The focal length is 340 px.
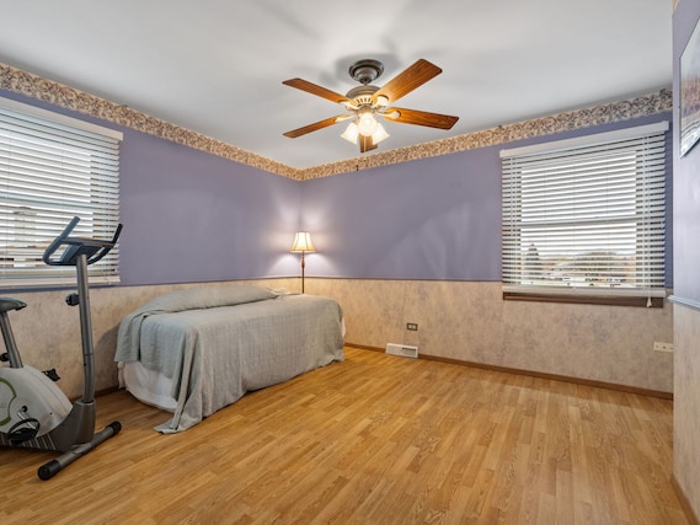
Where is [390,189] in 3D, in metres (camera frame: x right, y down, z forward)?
(0.50, -0.92, 4.31)

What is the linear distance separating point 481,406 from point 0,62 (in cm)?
433

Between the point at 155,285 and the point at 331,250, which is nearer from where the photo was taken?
the point at 155,285

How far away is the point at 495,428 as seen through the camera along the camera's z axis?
2356mm

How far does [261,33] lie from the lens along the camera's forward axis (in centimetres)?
206

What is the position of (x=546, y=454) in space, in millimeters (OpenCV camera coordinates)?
(1154, 1130, 2050)

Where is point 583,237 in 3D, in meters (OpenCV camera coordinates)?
(2.17, -0.23, 3.26)

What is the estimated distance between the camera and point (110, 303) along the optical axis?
113 inches

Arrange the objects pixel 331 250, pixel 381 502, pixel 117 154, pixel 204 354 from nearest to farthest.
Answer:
pixel 381 502 → pixel 204 354 → pixel 117 154 → pixel 331 250

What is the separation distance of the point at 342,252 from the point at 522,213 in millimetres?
2218

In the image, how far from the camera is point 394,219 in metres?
4.28

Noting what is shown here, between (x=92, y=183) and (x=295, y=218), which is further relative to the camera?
(x=295, y=218)

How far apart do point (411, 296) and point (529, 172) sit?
1.82m

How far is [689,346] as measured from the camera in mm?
1575

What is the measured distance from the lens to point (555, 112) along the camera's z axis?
10.9ft

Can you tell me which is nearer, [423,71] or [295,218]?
[423,71]

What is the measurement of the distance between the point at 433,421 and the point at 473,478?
2.13 feet

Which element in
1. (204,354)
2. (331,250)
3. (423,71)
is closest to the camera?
(423,71)

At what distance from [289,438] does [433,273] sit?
98.5 inches

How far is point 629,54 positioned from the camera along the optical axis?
2.39 m

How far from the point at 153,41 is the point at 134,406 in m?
2.63

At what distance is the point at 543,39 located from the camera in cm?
220

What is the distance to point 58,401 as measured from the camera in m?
1.93
